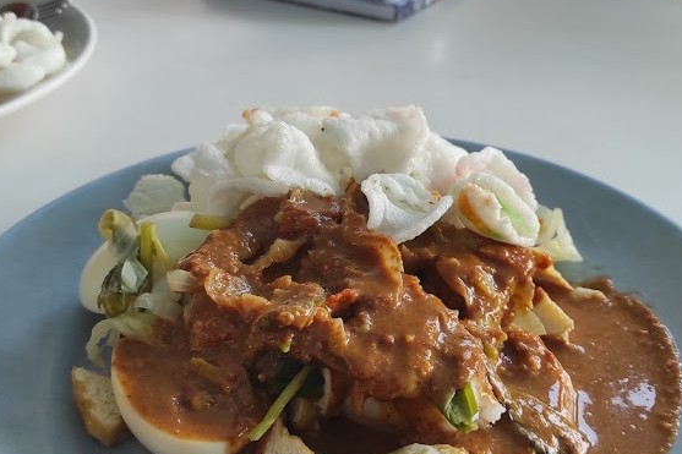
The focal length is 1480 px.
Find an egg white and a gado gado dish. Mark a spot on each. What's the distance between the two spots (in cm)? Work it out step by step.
Egg white: at (165, 437), depth ≈ 40.0 cm
Gado gado dish: at (366, 337), depth ≈ 41.2 cm
Gap across the image ≈ 6.1 cm
Depth gap = 41.2 - 40.0 = 1.2 cm
Total distance = √(gap across the image² + depth gap²) = √(6.1² + 1.2²) = 6.2 cm
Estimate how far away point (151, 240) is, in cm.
44.3
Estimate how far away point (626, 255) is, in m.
0.483
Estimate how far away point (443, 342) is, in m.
0.415
